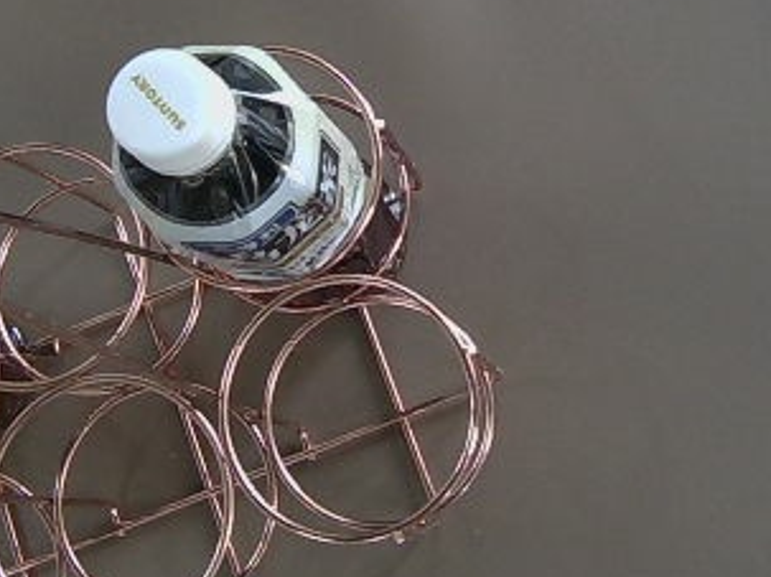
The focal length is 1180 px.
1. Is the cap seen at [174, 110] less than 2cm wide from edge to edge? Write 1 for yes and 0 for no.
0
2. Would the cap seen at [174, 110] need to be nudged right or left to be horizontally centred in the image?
right
